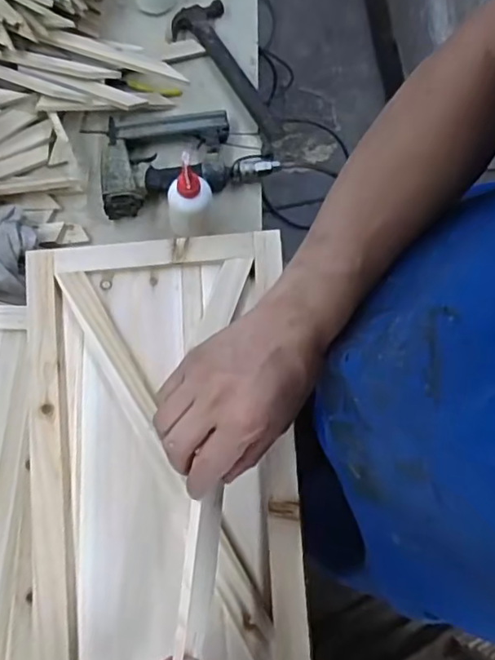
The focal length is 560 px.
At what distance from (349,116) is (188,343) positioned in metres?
1.254

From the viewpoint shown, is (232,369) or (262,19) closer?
(232,369)

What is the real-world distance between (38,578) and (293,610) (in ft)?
0.700

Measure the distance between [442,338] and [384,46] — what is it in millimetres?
1706

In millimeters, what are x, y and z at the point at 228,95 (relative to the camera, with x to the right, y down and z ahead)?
(-28, -348, 803)

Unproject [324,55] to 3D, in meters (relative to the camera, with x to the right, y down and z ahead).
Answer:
(0.228, -0.810, 1.598)

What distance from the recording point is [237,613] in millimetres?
482

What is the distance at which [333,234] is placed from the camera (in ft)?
1.307

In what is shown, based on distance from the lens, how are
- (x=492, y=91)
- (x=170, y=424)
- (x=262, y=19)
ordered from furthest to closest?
(x=262, y=19), (x=170, y=424), (x=492, y=91)

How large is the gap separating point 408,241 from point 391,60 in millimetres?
1608

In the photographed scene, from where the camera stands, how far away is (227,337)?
16.31 inches

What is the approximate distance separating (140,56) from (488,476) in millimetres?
712

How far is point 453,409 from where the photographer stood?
1.011 ft

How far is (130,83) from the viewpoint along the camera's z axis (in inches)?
31.76

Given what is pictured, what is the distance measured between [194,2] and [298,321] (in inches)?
26.93

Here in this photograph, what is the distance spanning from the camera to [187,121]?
780mm

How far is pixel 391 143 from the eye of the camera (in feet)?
1.234

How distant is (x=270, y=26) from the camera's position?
62.45 inches

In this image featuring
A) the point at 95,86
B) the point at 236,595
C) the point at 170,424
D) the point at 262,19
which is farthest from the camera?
the point at 262,19

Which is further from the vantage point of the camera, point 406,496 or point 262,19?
point 262,19

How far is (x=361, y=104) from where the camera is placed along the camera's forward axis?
1586 millimetres

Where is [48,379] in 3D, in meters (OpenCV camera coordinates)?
(-0.185, 0.045, 0.523)

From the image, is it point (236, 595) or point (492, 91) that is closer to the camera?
point (492, 91)
